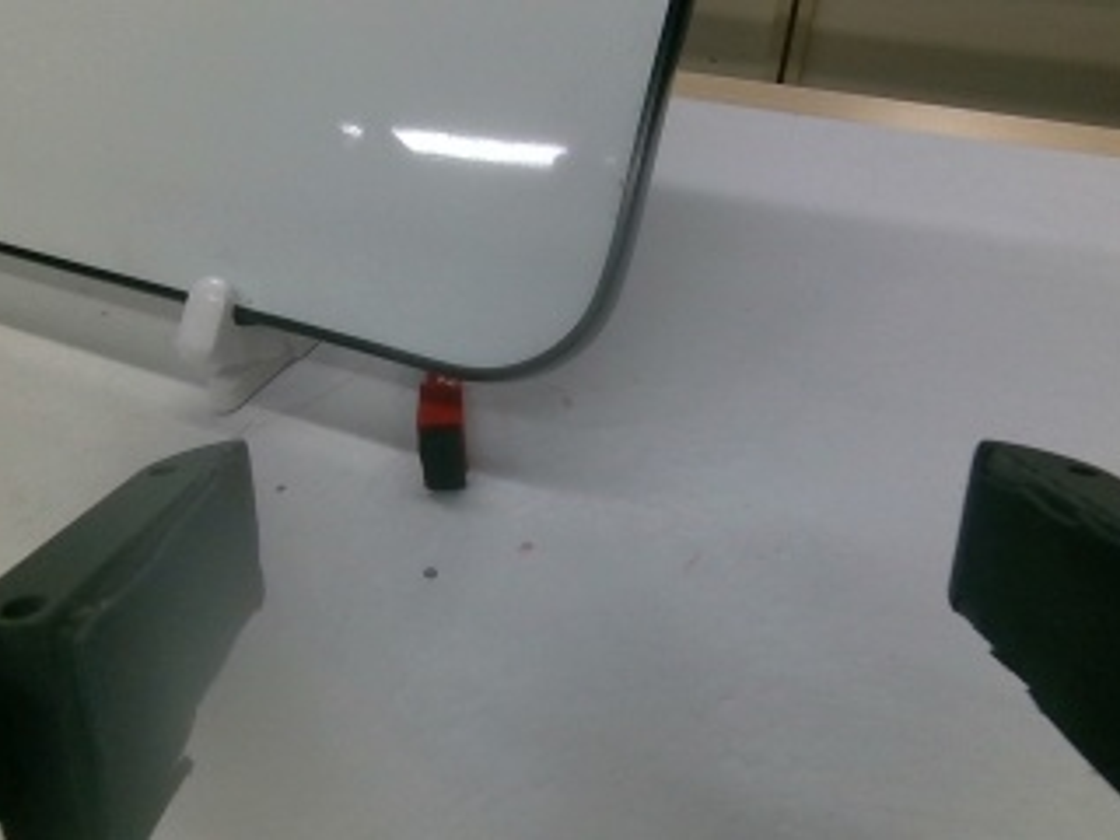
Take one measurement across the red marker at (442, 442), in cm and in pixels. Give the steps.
Actual size ≈ 2.6 cm
Endpoints: (442, 379), (442, 488)
Size in the image = 488 − 379 = 109 px
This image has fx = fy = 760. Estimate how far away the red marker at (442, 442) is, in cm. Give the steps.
Distance = focal length × actual size / size in the image = 760 × 2.6 / 109 = 18.1 cm
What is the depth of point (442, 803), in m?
0.13
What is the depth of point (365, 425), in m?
0.20
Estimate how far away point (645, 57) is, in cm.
15.9
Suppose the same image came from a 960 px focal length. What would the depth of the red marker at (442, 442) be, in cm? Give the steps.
Distance = focal length × actual size / size in the image = 960 × 2.6 / 109 = 22.9 cm
